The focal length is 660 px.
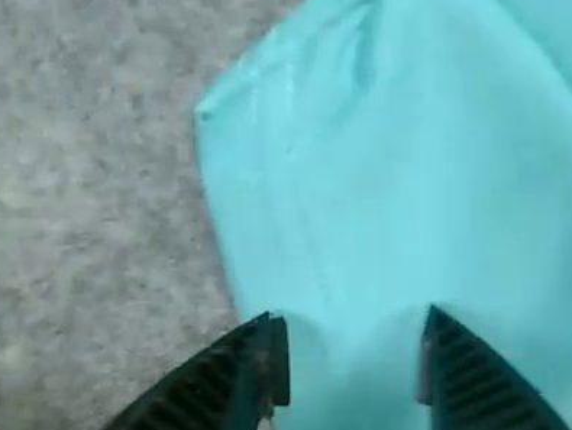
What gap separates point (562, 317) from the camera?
12.6 centimetres

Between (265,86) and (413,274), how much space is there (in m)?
0.045

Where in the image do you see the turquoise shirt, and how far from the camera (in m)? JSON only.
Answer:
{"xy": [545, 197], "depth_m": 0.118}

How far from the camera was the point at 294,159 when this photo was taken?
0.123 meters

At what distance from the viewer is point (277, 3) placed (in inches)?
4.38

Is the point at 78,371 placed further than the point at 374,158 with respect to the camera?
Yes

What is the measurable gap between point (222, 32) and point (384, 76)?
29 mm

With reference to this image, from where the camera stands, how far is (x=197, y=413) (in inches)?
4.04

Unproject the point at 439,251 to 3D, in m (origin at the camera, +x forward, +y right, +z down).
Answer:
(0.124, 0.029, 0.007)

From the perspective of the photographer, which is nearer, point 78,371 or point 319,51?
point 319,51

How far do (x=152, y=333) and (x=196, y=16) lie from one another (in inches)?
2.55

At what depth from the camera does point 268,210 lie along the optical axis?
127 mm

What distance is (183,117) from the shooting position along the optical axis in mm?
120

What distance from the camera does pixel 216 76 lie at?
11.6 cm

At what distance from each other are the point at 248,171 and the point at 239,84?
0.016 metres

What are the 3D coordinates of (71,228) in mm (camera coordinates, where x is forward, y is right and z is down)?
(129, -41, 3)

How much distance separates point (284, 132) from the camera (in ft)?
0.396
